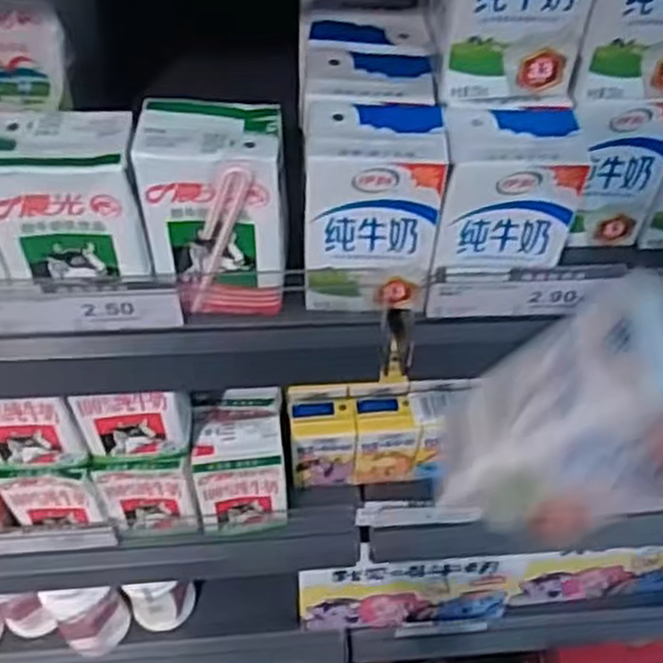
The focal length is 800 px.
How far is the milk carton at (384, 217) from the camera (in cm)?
40.6
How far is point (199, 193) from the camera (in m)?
0.372
